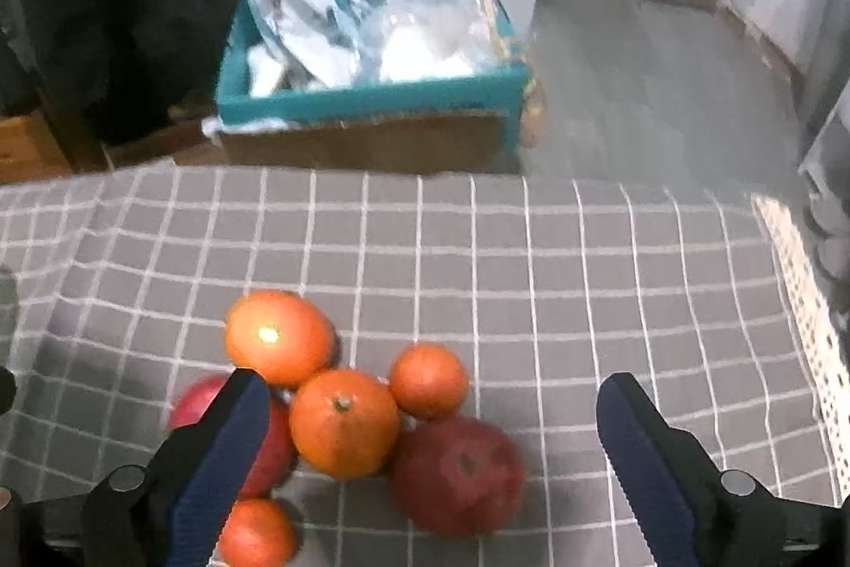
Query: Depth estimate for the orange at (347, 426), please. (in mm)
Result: 244mm.
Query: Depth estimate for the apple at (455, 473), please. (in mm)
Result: 224mm.
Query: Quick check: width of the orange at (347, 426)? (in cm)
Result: Something like 5.9cm.
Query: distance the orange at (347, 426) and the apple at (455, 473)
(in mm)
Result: Just about 61mm.
